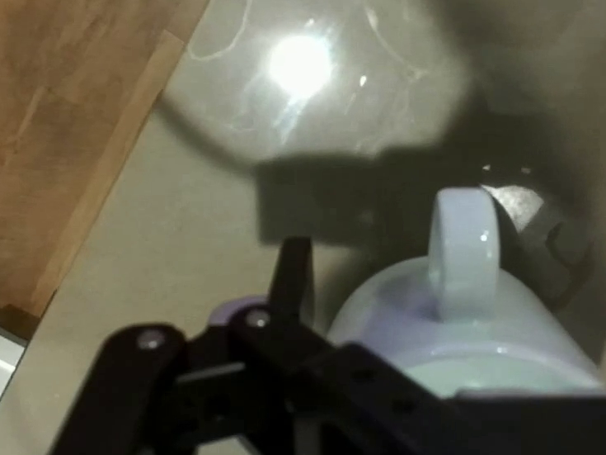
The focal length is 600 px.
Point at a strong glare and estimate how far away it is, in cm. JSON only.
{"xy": [300, 65], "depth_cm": 18.1}
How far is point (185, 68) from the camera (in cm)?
18.2
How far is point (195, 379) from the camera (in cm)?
10.6
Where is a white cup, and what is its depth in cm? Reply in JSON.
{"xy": [395, 316], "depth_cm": 15.7}
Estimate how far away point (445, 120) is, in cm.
18.6
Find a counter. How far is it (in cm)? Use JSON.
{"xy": [199, 217], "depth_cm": 19.7}
